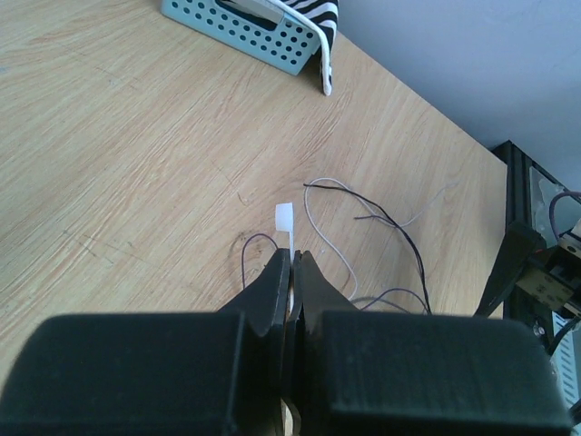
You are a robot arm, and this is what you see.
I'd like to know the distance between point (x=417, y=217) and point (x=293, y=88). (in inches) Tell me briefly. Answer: approx 9.6 inches
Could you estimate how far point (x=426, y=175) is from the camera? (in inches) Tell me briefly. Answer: About 21.1 inches from the camera.
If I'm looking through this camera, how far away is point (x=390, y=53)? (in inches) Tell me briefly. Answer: 26.5 inches, roughly.
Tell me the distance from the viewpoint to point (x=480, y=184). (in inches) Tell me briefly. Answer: Depth: 23.4 inches.
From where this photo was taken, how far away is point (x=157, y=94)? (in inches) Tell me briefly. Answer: 15.1 inches from the camera.
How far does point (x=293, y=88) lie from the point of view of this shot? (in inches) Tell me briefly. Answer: About 19.2 inches.
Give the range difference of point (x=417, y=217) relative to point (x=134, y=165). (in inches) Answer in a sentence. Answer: The gap is 5.8 inches.
